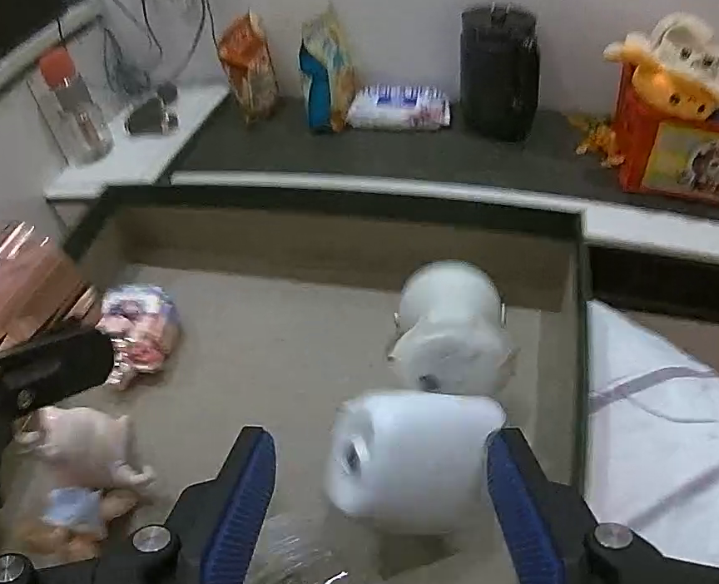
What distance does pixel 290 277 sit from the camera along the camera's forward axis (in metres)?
0.289

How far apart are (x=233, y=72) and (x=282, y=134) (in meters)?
0.163

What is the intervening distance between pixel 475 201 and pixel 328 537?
166mm

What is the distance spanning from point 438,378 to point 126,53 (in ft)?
3.975

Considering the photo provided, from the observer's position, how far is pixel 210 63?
41.40 inches

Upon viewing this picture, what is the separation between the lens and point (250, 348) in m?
0.261

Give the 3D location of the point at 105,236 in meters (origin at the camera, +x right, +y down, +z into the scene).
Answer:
(-0.161, -0.036, 0.296)

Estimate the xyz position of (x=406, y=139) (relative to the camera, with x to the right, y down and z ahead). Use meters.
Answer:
(0.085, -0.281, 0.912)

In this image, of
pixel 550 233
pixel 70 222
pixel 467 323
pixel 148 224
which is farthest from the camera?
pixel 70 222

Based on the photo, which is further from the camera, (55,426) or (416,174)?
(416,174)

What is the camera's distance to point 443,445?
5.62 inches

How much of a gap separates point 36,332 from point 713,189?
3.004ft

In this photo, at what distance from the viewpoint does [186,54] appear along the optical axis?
3.395 ft

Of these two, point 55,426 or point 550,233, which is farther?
point 550,233

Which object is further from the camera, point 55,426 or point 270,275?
point 270,275

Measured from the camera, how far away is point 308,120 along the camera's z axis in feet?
3.071

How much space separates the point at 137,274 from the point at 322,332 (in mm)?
138

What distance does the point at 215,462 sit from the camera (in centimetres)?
22.2

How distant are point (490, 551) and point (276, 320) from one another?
0.159 meters

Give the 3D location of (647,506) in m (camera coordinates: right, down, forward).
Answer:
(0.122, 0.090, 0.180)

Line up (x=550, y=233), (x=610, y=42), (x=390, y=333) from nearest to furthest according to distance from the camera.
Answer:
(x=550, y=233) → (x=390, y=333) → (x=610, y=42)

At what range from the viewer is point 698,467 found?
185 millimetres

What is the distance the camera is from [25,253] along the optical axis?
0.425 feet
